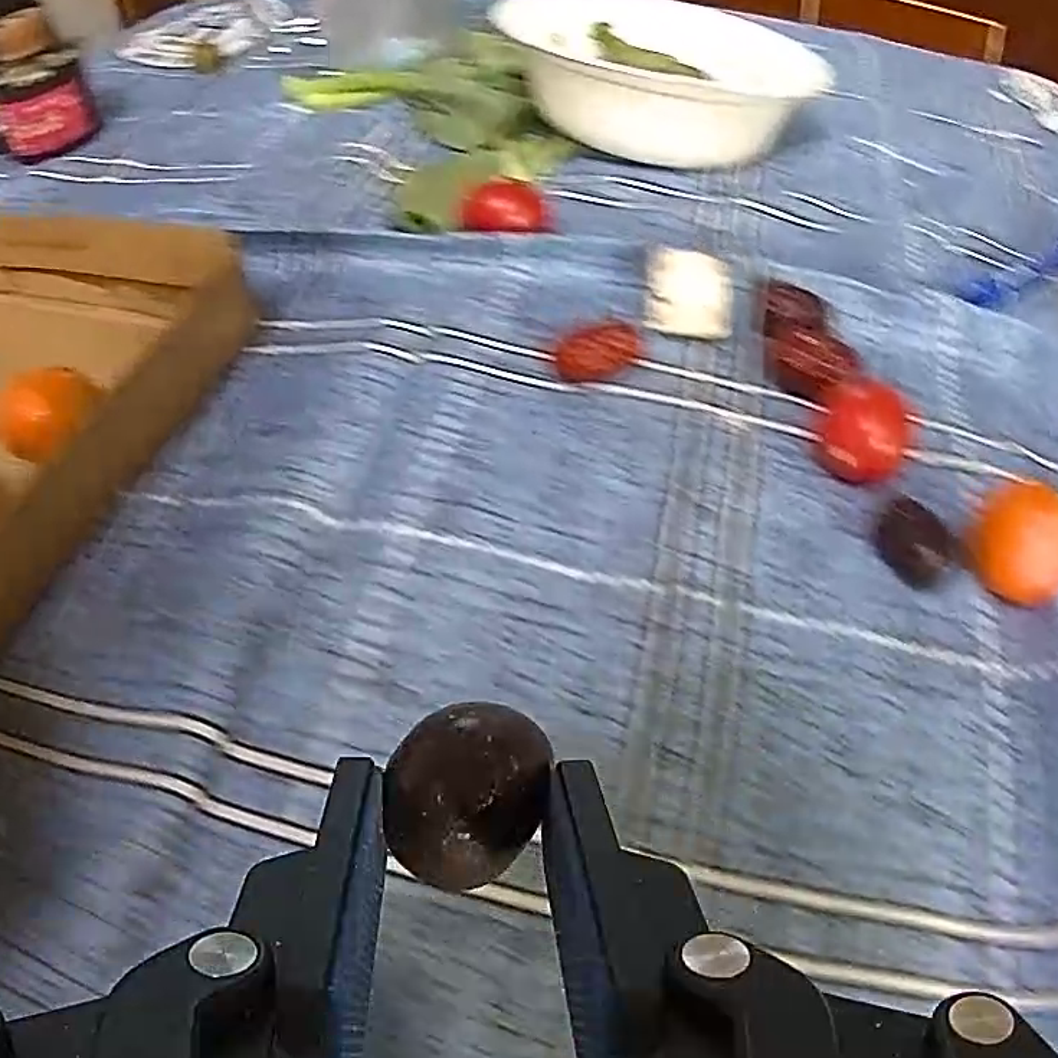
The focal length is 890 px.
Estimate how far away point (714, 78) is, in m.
0.371
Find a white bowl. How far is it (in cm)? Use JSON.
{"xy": [638, 115], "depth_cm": 32.8}
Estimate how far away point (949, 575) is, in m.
0.211
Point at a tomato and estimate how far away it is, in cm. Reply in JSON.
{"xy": [862, 422], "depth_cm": 22.3}
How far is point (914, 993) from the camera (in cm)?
14.5
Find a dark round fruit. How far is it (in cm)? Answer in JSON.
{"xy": [469, 772], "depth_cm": 11.5}
